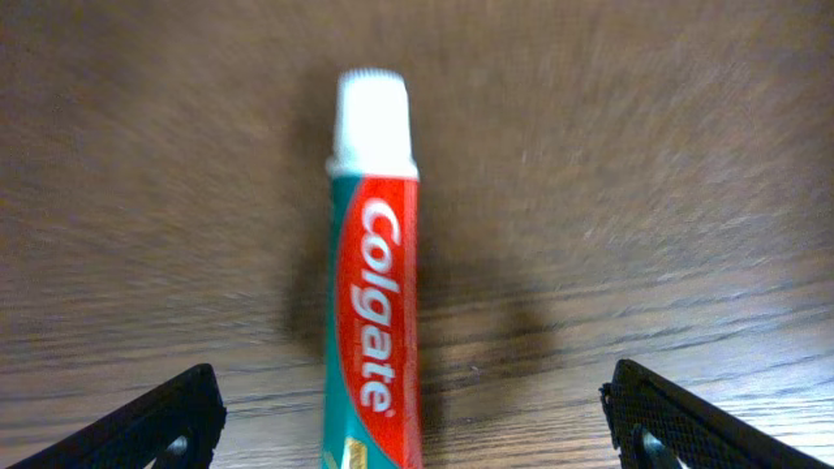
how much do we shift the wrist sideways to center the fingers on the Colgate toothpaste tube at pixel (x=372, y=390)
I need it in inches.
0.4 in left
